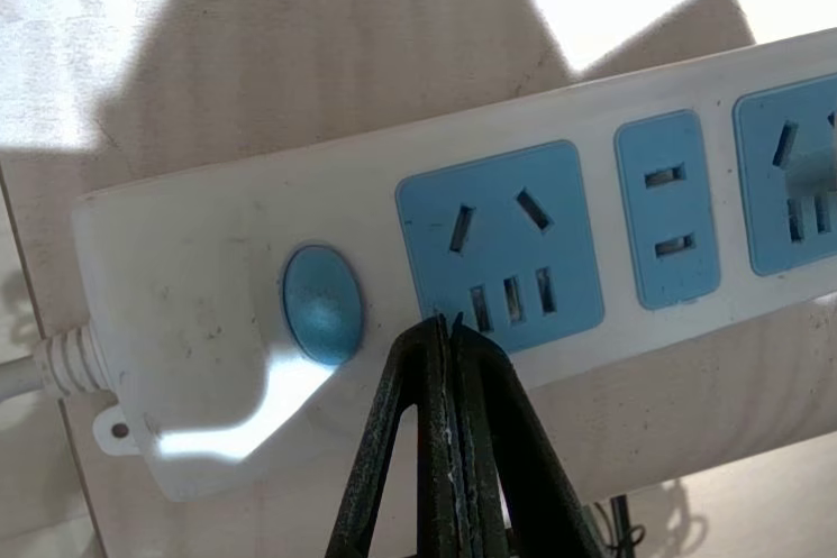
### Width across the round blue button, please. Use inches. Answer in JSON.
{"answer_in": 0.5}

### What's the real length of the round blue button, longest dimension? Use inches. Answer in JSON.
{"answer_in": 0.8}

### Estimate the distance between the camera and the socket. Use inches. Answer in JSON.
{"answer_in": 5.4}

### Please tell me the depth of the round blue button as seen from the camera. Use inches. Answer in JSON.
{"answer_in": 4.7}

